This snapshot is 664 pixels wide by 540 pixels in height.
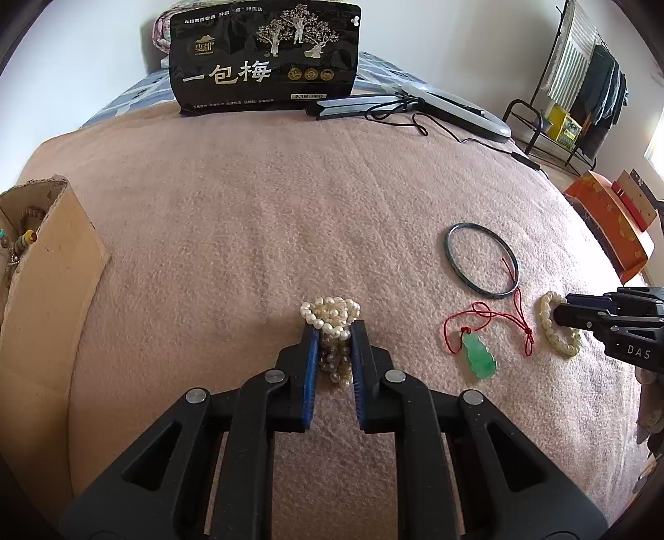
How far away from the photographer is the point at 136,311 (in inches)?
4.27

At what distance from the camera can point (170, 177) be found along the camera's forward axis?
0.581 feet

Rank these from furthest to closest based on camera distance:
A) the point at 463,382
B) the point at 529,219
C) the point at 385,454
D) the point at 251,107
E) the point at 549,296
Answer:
the point at 251,107 → the point at 529,219 → the point at 549,296 → the point at 463,382 → the point at 385,454

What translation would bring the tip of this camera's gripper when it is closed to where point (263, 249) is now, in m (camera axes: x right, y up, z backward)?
(-0.040, 0.042, -0.015)

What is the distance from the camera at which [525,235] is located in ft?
0.652

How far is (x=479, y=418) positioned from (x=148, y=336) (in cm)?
14.5

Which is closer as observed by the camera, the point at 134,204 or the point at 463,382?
the point at 463,382

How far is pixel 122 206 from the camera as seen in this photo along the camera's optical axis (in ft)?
0.497

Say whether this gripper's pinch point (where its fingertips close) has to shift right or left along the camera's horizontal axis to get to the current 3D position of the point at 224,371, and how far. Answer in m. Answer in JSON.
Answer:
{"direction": "left", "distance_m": 0.049}

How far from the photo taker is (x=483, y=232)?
187mm

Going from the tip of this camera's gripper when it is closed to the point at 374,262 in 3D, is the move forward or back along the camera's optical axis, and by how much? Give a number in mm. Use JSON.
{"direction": "forward", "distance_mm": 22}

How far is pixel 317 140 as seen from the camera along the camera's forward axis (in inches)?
9.35

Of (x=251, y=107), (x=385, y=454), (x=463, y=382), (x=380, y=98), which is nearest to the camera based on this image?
(x=385, y=454)

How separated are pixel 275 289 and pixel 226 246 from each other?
4.2 centimetres

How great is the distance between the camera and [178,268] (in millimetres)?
129

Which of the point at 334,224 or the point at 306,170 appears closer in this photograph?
the point at 334,224

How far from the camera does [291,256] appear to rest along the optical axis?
14.6 cm

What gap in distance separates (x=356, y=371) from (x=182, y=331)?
0.087 m

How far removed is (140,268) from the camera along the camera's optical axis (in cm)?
12.4

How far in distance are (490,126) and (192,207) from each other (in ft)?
1.538

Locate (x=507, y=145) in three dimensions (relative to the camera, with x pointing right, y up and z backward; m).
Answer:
(0.348, 0.232, -0.382)

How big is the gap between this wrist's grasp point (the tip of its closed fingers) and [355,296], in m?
0.021

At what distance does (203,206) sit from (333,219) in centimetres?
9.2

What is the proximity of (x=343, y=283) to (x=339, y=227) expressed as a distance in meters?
0.043

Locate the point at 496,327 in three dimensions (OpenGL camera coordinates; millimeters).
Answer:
(103, -41, -134)

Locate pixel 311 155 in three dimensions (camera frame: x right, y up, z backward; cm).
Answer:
(-1.9, 9.7, -21.8)

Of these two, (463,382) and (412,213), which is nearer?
(463,382)
